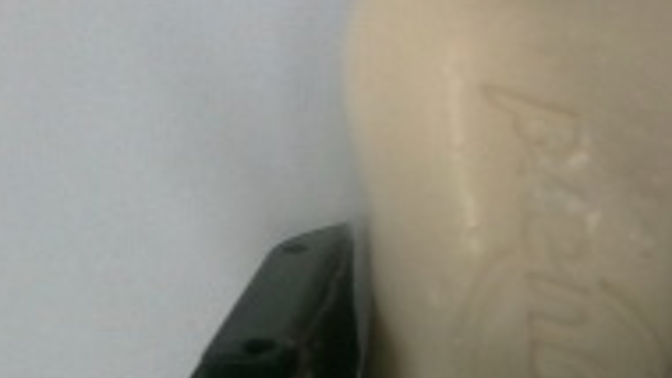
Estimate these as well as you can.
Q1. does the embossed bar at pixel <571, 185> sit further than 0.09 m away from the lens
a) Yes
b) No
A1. b) No

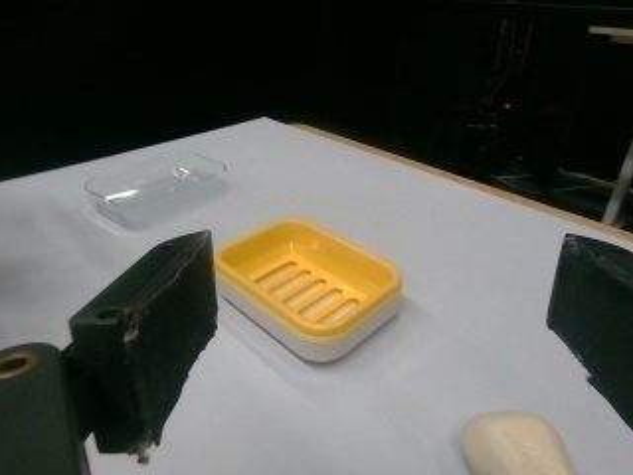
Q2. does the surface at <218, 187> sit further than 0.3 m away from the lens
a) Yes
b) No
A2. a) Yes

